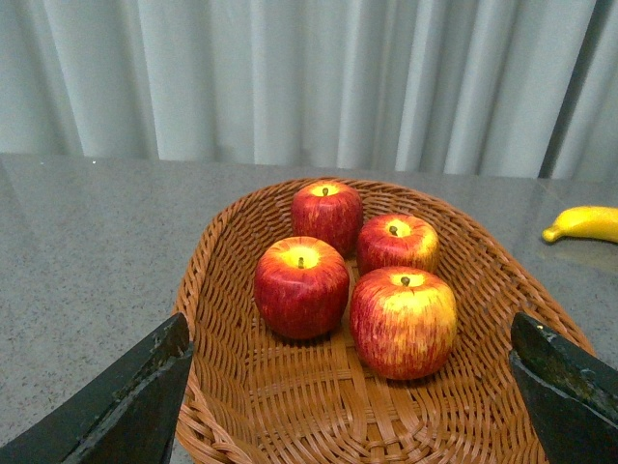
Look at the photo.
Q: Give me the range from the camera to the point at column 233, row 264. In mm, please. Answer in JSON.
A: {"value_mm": 327}
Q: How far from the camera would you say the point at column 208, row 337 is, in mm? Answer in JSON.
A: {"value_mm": 238}
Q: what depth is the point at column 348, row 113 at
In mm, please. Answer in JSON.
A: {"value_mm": 615}
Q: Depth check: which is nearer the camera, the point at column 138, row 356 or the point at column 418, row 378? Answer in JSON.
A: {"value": "point at column 138, row 356"}
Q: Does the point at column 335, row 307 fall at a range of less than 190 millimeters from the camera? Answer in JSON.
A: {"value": false}
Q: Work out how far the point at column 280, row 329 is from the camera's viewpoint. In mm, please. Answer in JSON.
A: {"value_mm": 267}
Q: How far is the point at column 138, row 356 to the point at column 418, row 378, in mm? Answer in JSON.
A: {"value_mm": 222}
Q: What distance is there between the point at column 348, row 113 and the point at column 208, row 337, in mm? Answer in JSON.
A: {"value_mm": 474}
